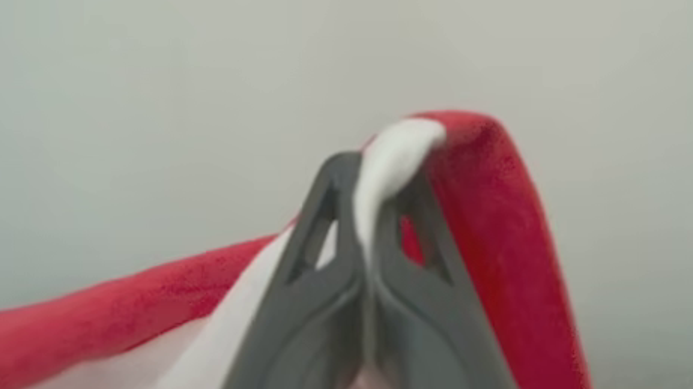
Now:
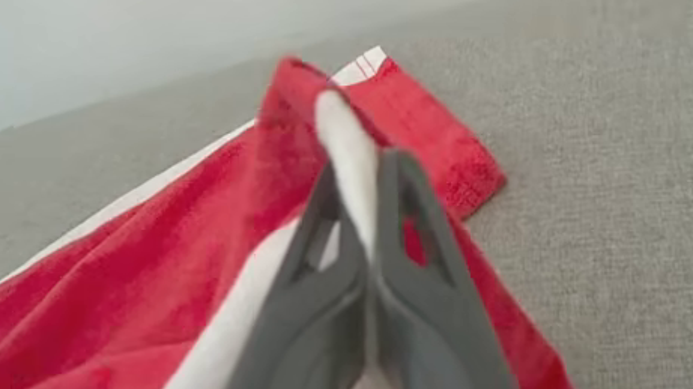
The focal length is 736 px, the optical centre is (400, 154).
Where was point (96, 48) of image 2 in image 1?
[132, 254]
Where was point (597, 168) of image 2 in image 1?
out of view
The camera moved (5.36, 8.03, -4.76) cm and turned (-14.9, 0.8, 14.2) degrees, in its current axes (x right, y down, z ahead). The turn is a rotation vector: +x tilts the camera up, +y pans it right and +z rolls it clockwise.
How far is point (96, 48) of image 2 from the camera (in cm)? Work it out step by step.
In image 1: (132, 254)
Lens distortion: small
With the camera's turn undone = (132, 254) rotated by (14.9, -0.8, -14.2) degrees = (133, 127)
Disparity in y = 127 - 48 = 79 px
Pixels from centre = 127 - 154 = -27 px
Depth = (focal length × move down - pixels from centre × move ahead) / disparity = (736 × 8.03 - (-27) × (-4.76)) / 79 = (5910.08 - 128.52) / 79 = 5781.56 / 79 = 73.2 cm
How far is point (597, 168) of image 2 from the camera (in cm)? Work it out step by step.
In image 1: out of view, so can't triangulate
Depth ≈ 26.8 cm
